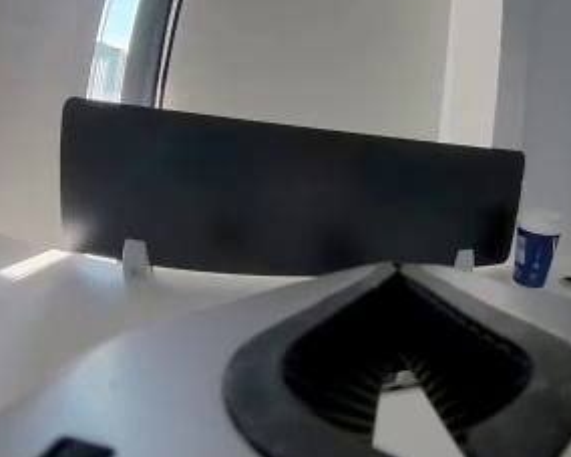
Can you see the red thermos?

No.

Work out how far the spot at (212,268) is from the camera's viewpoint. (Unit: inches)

20.4 inches.

